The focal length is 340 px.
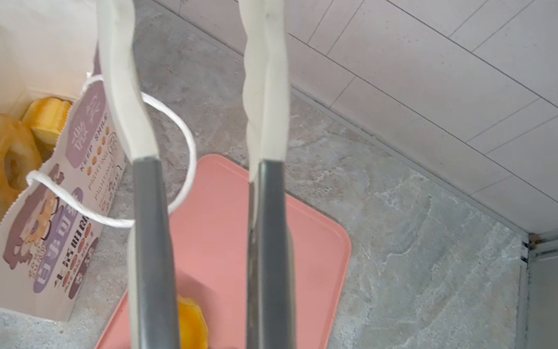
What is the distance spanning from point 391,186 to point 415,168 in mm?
70

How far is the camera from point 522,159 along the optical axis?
637 mm

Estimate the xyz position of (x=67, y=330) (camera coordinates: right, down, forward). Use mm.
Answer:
(-255, 176, 371)

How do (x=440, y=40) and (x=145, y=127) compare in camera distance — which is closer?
(x=145, y=127)

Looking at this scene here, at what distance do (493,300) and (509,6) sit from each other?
0.419m

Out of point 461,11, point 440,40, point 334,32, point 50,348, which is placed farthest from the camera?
point 334,32

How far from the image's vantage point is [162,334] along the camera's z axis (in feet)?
0.219

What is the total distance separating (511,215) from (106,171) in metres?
0.725

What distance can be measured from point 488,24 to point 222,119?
0.375m

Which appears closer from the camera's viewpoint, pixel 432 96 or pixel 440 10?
pixel 440 10

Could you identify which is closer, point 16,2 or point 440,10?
point 16,2

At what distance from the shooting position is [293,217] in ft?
1.783

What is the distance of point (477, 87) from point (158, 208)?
23.47 inches

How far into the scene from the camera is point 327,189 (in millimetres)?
592

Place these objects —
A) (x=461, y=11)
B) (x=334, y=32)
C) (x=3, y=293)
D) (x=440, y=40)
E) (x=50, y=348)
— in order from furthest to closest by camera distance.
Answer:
(x=334, y=32) > (x=440, y=40) > (x=461, y=11) > (x=50, y=348) > (x=3, y=293)

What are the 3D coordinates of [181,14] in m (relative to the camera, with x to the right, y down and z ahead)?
(-0.189, -0.283, 0.634)

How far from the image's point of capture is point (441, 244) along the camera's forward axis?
25.17 inches

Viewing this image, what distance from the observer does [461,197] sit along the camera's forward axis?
698 millimetres

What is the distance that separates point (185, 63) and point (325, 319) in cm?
44.1

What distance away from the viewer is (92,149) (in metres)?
0.302

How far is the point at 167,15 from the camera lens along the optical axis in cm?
60.4

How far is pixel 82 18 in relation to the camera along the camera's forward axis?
267 millimetres

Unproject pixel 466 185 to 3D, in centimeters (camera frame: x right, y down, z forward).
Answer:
(33.9, 2.2, 72.1)
